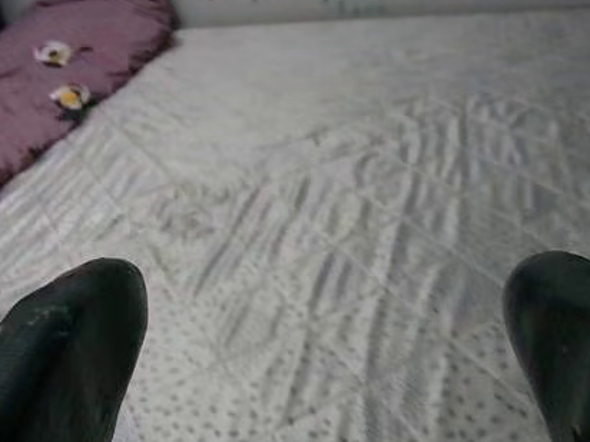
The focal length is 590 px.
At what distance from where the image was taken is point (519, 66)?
1.094m

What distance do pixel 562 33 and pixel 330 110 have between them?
21.07 inches

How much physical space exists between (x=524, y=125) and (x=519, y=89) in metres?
0.136

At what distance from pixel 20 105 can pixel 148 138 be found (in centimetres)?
34.8

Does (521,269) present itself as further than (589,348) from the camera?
Yes

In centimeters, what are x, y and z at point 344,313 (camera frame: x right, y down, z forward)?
(5.2, 9.9, 61.5)

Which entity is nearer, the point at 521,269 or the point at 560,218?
the point at 521,269

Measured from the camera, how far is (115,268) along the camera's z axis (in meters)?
0.095

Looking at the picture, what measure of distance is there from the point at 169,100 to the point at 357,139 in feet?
1.459

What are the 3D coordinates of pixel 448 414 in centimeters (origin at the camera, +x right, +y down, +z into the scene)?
(13.3, 16.8, 49.8)

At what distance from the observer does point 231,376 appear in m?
0.562

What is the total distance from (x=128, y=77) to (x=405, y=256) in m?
0.885

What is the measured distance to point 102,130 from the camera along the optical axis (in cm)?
110.6

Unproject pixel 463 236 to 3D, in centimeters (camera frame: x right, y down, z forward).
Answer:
(20.1, 2.0, 70.2)

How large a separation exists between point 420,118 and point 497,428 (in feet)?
1.960

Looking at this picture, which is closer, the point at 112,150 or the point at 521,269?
the point at 521,269

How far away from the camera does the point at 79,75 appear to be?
128.7 centimetres

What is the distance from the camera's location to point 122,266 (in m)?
0.098

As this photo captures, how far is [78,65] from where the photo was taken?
4.454 feet

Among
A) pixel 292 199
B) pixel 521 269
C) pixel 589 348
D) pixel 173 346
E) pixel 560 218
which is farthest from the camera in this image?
pixel 292 199

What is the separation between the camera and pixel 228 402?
53.7 centimetres

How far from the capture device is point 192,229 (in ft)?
2.578

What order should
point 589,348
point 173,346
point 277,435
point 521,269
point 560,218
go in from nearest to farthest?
1. point 589,348
2. point 521,269
3. point 277,435
4. point 173,346
5. point 560,218
